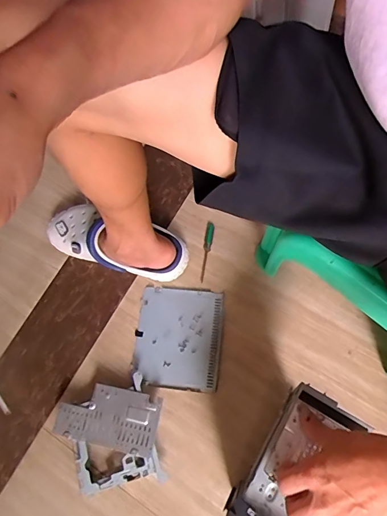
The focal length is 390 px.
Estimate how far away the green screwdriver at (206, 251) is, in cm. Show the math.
Edges: (211, 222), (201, 284)
Real span across the view ≈ 11.8 cm
Apparent span = √((211 - 201)² + (284 - 222)²) = 63 px
Depth = focal length · real span / apparent span = 390 · 11.8 / 63 = 73.0 cm
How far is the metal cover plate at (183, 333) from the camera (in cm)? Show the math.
Edges: (179, 288), (179, 390)
Real span across the view ≈ 18.1 cm
Apparent span = 390 - 288 = 102 px
Depth = focal length · real span / apparent span = 390 · 18.1 / 102 = 69.2 cm
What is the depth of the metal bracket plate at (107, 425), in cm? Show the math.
Edges: (60, 404), (157, 429)
Real span across the view ≈ 16.4 cm
Apparent span = √((157 - 60)² + (429 - 404)²) = 100 px
Depth = focal length · real span / apparent span = 390 · 16.4 / 100 = 64.0 cm
